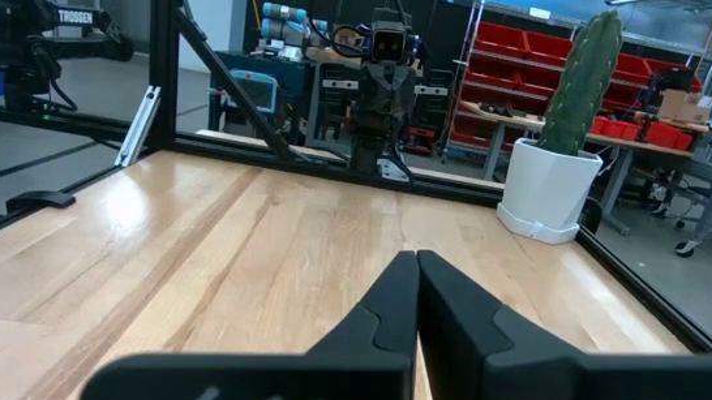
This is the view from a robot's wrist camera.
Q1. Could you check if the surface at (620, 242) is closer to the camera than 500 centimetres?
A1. yes

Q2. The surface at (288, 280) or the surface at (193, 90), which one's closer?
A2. the surface at (288, 280)

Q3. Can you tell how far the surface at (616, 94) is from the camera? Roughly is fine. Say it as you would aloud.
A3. four hundred seven centimetres

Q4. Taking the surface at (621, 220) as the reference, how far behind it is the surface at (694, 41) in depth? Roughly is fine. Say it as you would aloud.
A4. seventy-nine centimetres

